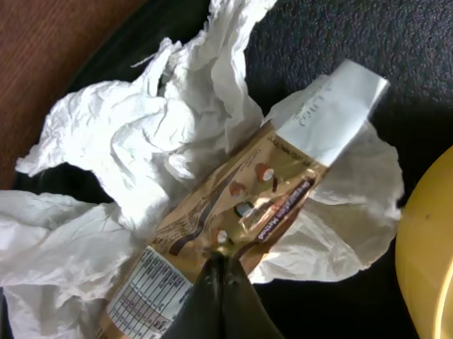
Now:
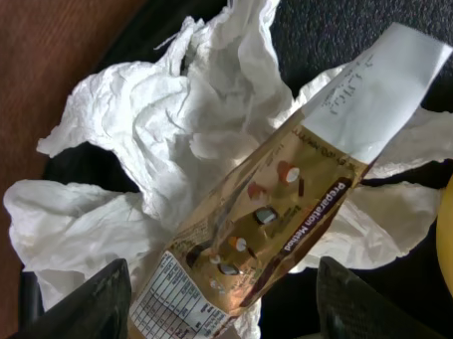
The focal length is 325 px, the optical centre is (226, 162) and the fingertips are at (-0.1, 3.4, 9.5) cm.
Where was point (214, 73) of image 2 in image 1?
[190, 92]
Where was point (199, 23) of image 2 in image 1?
[177, 45]
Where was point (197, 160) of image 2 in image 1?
[172, 177]
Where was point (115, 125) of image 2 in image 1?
[94, 144]
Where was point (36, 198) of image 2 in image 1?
[7, 208]
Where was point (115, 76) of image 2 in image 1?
[94, 96]
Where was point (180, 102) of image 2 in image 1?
[157, 123]
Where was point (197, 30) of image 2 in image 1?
[175, 51]
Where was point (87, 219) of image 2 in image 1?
[62, 231]
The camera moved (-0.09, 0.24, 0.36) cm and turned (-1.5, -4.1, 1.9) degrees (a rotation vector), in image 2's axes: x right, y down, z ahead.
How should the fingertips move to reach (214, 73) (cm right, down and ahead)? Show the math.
In image 1: (190, 92)
Lens distortion: small
Without the rotation = (190, 92) rotated by (1.5, 4.1, -1.9) degrees = (211, 84)
Shift in y = 84 - 73 = 11 px
Pixels from centre = 84 - 162 = -78 px
Depth = (focal length * move down - pixels from centre * move ahead) / shift = (325 * 0.24 - (-78) * 0.36) / 11 = (78 - (-28.08)) / 11 = 106.08 / 11 = 9.6 cm
Right of the camera = (x - centre x) * depth / focal length = (214 - 226) * 9.6 / 325 = -0.4 cm
Down from the camera = (y - centre y) * depth / focal length = (73 - 162) * 9.6 / 325 = -2.6 cm
From the fingertips = (right, down, depth) - fingertips = (-0.4, -2.6, 9.6) - (-0.1, 3.4, 9.5) = (-0.3, -6.0, 0.1) cm
Would closing now pinch that exact spot? no
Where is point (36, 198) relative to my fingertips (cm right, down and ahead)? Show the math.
In image 1: (7, 208)
Lens distortion: small
Without the rotation = (7, 208) rotated by (1.5, 4.1, -1.9) degrees = (41, 204)
Shift in y = 204 - 198 = 6 px, too small to triangulate
Estimated depth: about 9.9 cm
Right of the camera = (x - centre x) * depth / focal length = (36 - 226) * 9.9 / 325 = -5.8 cm
Down from the camera = (y - centre y) * depth / focal length = (198 - 162) * 9.9 / 325 = 1.1 cm
From the fingertips = (right, down, depth) - fingertips = (-5.8, 1.1, 9.9) - (-0.1, 3.4, 9.5) = (-5.7, -2.3, 0.4) cm
Would closing now pinch that exact spot? no
